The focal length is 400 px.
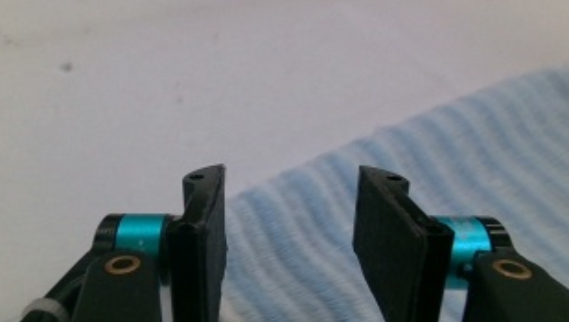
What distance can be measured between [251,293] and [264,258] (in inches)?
0.57

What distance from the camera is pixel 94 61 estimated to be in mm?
197

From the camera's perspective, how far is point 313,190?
169mm

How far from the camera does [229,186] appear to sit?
162 mm

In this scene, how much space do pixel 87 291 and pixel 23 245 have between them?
0.09 meters

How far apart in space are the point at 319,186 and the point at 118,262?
0.11m

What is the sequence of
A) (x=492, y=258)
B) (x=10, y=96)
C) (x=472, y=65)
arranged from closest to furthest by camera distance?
(x=492, y=258) < (x=10, y=96) < (x=472, y=65)

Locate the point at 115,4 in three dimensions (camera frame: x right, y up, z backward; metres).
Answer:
(-0.102, 0.094, -0.236)

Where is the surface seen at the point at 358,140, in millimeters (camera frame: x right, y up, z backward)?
(35, 9, -196)

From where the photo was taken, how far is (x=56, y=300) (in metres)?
0.06

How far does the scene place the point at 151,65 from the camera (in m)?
0.20

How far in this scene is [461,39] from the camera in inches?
11.59

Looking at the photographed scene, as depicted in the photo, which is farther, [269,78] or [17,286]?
[269,78]

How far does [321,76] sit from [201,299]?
177 millimetres

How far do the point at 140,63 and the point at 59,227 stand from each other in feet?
0.33

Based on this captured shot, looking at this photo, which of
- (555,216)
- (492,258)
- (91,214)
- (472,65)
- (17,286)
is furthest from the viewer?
(472,65)

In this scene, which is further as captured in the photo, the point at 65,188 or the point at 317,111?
the point at 317,111

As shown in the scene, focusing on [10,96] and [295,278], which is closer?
[295,278]

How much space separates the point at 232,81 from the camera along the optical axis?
20.9 cm

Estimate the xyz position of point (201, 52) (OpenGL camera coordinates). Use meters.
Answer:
(-0.046, 0.060, -0.220)

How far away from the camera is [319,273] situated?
0.473 ft

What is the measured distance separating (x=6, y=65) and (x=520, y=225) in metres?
0.25

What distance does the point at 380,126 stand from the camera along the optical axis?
0.21 metres
